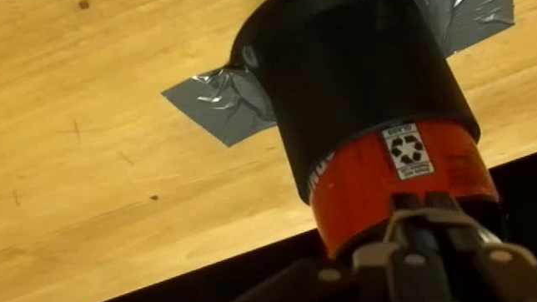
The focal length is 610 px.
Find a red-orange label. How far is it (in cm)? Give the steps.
Position in the image: (372, 180)
Opposite edges: (312, 206), (477, 152)
Span in the image = √((477 − 312)² + (206 − 152)²) = 174 px
Physical span ≈ 6.3 cm
Depth = focal length × physical span ÷ span in the image = 610 × 6.3 ÷ 174 = 22.1 cm
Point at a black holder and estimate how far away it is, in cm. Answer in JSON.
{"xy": [351, 59], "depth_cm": 23.1}
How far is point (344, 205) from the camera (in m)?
0.210
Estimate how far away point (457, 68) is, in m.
0.346
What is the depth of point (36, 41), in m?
0.231
